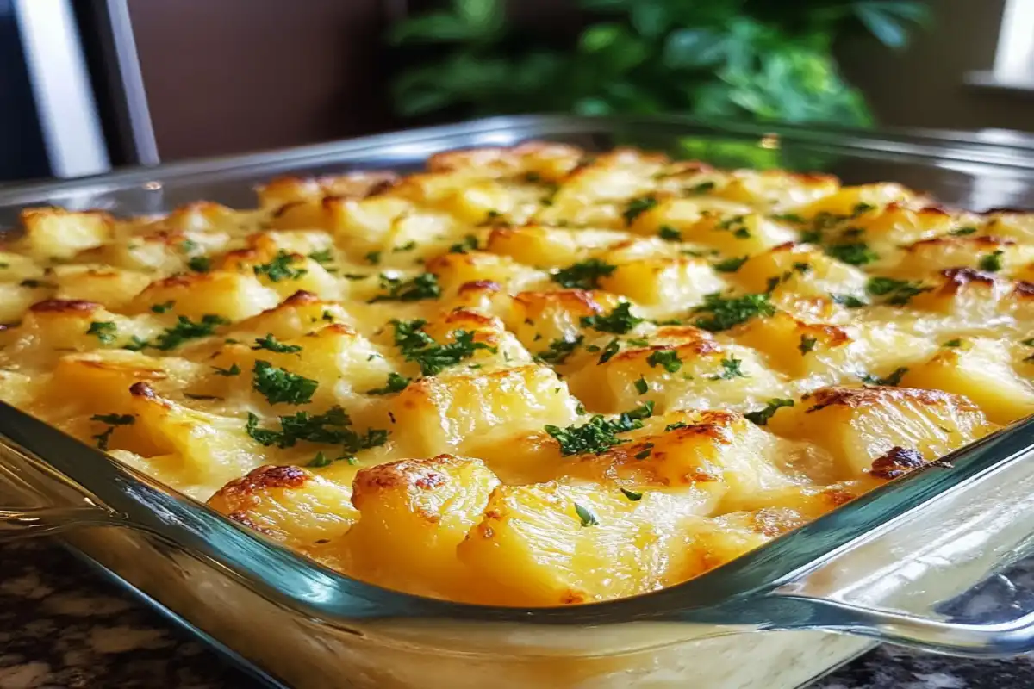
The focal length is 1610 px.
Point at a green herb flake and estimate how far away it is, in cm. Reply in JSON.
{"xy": [599, 431], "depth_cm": 30.2}
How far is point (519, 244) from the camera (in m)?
0.419
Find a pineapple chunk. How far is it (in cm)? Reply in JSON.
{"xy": [575, 543], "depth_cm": 25.5}
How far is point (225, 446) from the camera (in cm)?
30.2
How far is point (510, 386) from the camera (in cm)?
31.2
